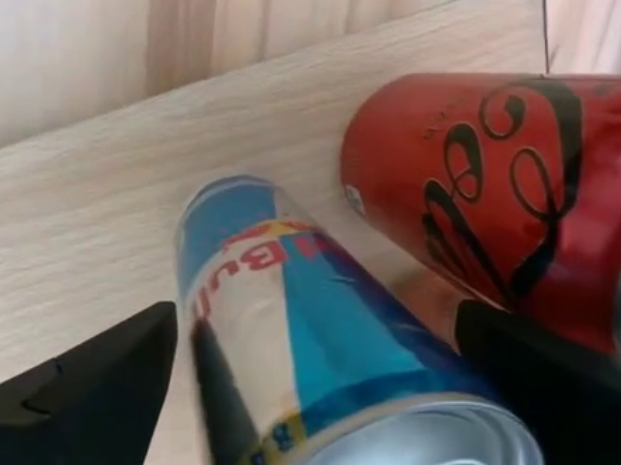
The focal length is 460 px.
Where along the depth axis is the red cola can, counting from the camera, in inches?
The red cola can sits about 3.6 inches away.
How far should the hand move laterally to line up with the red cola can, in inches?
1.7 inches to the right to line up with the red cola can.
